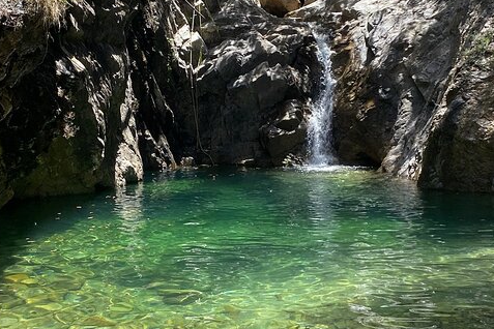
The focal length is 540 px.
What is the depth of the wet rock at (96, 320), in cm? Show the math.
Endpoints: (83, 321), (115, 323)
Real size ≈ 28.1 cm
Size in pixels = √((115 − 83)² + (323 − 321)²) = 32 px
Distance from the camera = focal length × real size ÷ size in pixels = 540 × 28.1 ÷ 32 = 474.2 cm
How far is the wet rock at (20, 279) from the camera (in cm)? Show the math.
Endpoints: (5, 277), (35, 280)
Real size ≈ 33.9 cm
Size in pixels = √((35 − 5)² + (280 − 277)²) = 30 px
Distance from the camera = focal length × real size ÷ size in pixels = 540 × 33.9 ÷ 30 = 610.2 cm
